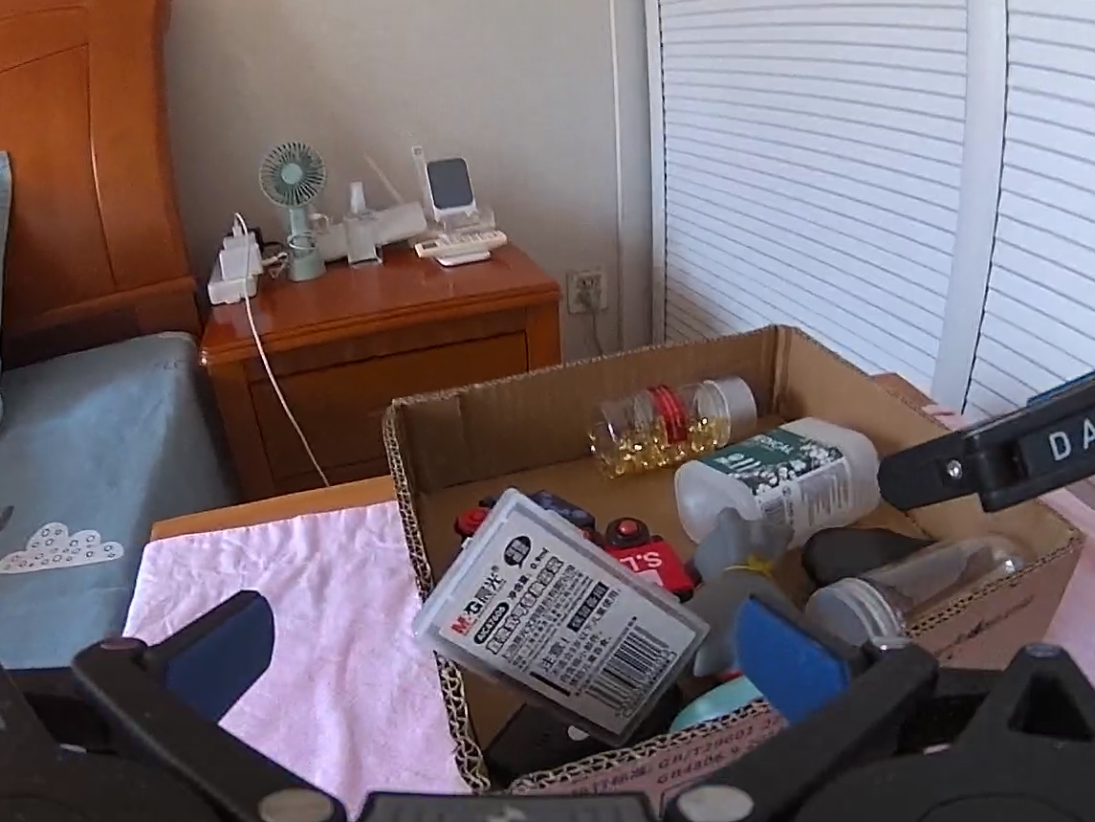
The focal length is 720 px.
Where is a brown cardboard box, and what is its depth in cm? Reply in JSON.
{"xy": [463, 445], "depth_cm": 39.7}
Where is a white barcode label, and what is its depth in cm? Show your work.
Location: (532, 605)
Edge pixels: (519, 685), (610, 557)
Size in the image = √((610 − 519)² + (685 − 557)²) = 157 px
Real size ≈ 5.0 cm
Distance = focal length × real size ÷ size in the image = 720 × 5.0 ÷ 157 = 22.9 cm
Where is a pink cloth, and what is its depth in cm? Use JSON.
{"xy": [346, 708], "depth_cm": 28.7}
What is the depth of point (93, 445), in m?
0.685
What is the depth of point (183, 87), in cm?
99.3
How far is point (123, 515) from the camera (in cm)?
58.1
